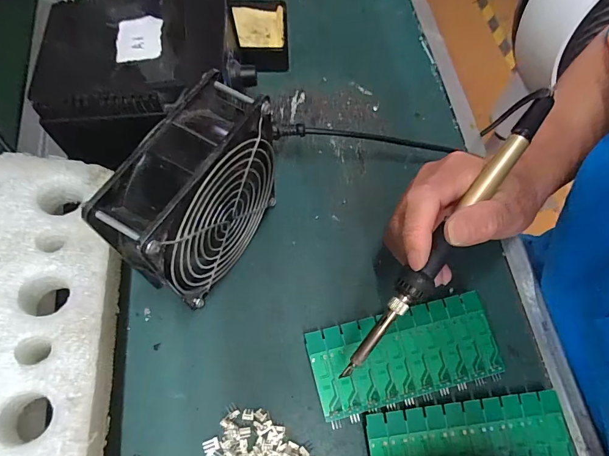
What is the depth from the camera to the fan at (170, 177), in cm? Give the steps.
Edge pixels: (267, 100), (130, 266)
True size parallel to the image plane: about 14.0 cm
Size in pixels = sqrt((267 - 130)^2 + (266 - 100)^2) = 215 px
Focal length: about 370 px
Distance from the camera = focal length * true size / size in pixels = 370 * 14.0 / 215 = 24.1 cm
